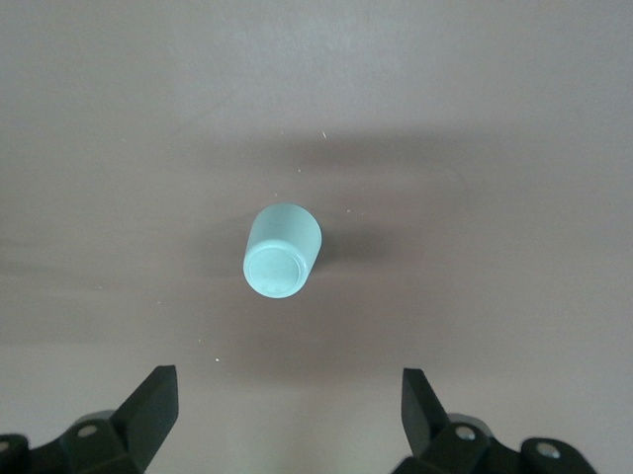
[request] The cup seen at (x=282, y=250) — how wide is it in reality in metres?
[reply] 0.06 m
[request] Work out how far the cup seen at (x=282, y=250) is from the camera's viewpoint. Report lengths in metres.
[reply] 0.32 m
